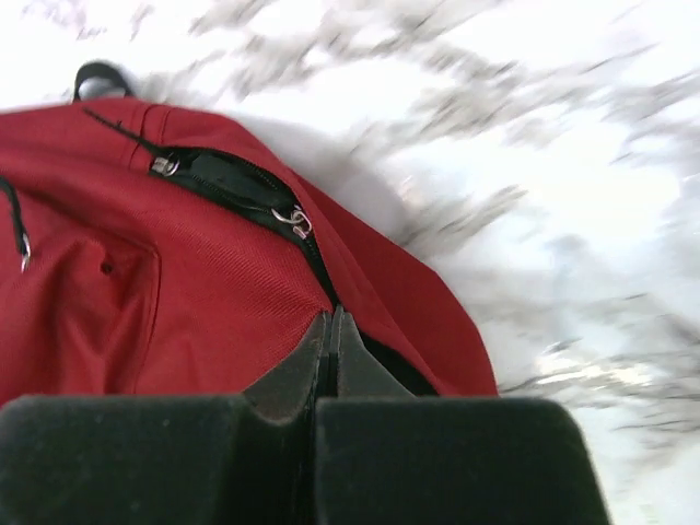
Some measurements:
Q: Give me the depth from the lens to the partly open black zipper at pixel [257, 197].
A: 8 in.
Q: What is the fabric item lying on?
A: A white and grey marbled surface
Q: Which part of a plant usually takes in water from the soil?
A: The roots
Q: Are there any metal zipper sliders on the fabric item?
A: Yes, there are.
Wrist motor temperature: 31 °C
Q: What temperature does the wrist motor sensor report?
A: 31 °C
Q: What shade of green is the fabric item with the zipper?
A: It's red, not green.
